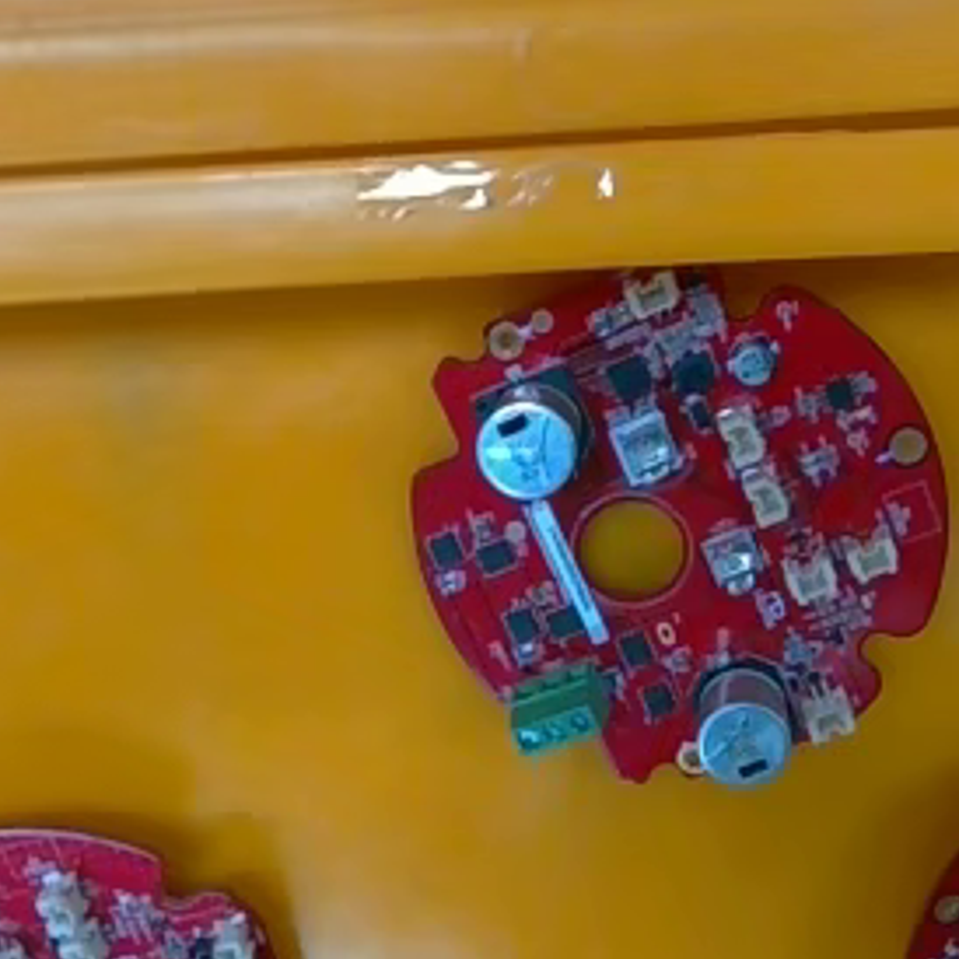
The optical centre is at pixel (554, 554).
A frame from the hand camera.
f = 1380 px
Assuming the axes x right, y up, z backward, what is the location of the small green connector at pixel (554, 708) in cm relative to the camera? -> (0.0, -2.7, -23.9)
